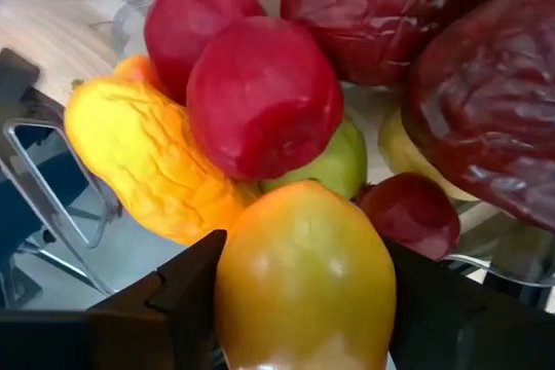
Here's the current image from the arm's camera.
In three-dimensional space, how far apart are the yellow-orange mango located at column 304, row 276 and the red apple located at column 261, row 98?
6.8 cm
Do you know how wide the red apple located at column 261, row 98 is?
5.8 cm
Need the farther of the yellow-orange mango located at column 304, row 276 and the red apple located at column 261, row 98 from the camera.
the red apple
